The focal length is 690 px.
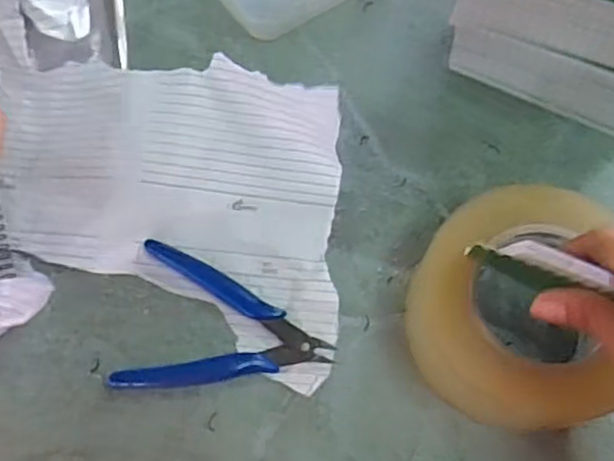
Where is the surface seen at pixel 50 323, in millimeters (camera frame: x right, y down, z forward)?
(-147, 54, 391)

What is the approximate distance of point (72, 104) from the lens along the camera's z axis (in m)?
0.439

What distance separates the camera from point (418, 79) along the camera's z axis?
477 millimetres

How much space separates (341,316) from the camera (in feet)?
1.315

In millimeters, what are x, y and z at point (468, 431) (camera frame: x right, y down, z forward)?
(90, 113, 380)

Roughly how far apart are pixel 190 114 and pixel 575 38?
22.8 centimetres

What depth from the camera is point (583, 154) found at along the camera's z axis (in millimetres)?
459

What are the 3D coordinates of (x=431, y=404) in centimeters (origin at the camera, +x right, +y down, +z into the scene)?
(7.1, 9.9, 38.7)

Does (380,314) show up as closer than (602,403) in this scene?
No

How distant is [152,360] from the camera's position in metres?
0.388

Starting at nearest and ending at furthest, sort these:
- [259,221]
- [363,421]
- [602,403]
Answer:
[602,403], [363,421], [259,221]

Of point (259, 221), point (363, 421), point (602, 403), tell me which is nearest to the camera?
point (602, 403)

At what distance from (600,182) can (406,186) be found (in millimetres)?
128

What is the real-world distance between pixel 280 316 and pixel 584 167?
0.735 feet

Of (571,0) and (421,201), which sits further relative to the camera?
(421,201)

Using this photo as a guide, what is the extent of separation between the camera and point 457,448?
37.6cm

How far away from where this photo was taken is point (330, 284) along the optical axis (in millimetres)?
404

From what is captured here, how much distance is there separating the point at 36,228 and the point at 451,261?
243 mm

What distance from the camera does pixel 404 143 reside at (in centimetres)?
45.4

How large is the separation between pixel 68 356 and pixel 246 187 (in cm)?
14.3

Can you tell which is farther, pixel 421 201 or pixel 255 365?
pixel 421 201

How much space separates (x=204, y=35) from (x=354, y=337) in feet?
0.776

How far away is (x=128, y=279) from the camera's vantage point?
1.327 feet
